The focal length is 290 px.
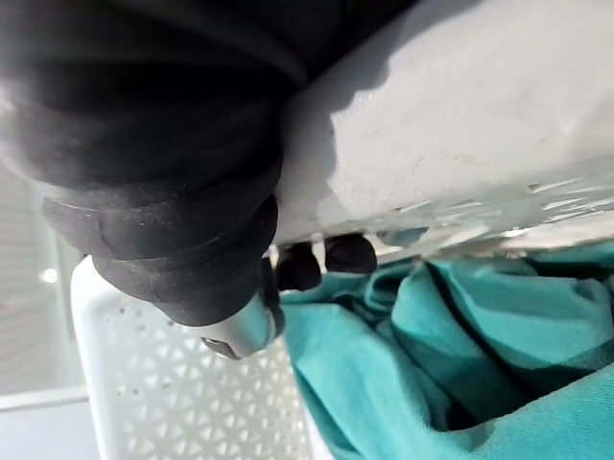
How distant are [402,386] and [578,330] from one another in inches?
2.86

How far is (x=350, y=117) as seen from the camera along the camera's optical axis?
5.3 centimetres

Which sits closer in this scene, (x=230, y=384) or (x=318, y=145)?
(x=318, y=145)

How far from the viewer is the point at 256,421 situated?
19.8 cm

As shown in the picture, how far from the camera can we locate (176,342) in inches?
6.51

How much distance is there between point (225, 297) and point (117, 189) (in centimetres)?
3.2

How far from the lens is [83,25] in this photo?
3.2 centimetres

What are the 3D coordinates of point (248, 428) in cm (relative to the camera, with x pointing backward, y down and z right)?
(-19.4, 12.4, -3.4)

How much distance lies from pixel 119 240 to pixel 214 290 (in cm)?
2.1

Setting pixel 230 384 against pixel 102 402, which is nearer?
pixel 102 402

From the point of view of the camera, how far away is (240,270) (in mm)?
63

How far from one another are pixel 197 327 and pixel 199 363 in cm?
11.6

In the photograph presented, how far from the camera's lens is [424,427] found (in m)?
0.12

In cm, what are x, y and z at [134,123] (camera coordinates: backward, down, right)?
(-3.9, -1.6, -2.2)

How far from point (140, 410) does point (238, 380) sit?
0.06 meters

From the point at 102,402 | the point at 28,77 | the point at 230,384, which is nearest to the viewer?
the point at 28,77

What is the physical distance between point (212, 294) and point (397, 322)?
12.1cm

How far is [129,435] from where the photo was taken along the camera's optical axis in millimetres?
148

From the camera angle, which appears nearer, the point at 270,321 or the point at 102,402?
the point at 270,321

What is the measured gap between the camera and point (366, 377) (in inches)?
5.80

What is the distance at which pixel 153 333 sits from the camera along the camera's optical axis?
0.16 m

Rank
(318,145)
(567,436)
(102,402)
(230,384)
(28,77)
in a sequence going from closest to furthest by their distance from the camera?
(28,77) → (318,145) → (567,436) → (102,402) → (230,384)

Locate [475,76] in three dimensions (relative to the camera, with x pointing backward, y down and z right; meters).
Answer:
(-0.042, -0.024, 0.026)
